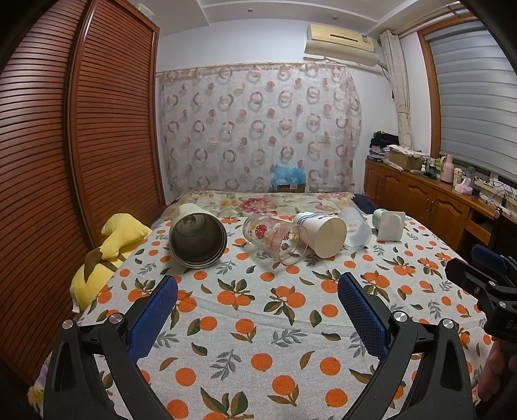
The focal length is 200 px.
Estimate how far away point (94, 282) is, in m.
0.35
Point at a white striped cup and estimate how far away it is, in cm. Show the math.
Location: (323, 234)
Opposite edges: (306, 244), (336, 215)
Size in the image = √((336 − 306)² + (244 − 215)²) = 42 px
True size ≈ 6.6 cm
Depth = focal length × true size / size in the image = 200 × 6.6 / 42 = 31.4 cm
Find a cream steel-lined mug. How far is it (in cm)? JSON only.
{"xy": [197, 237], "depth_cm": 34.7}
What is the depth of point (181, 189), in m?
2.26
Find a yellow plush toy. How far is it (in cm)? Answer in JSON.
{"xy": [110, 252], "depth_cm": 43.7}
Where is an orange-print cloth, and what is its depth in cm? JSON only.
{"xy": [258, 323], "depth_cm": 20.5}
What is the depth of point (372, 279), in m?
0.26
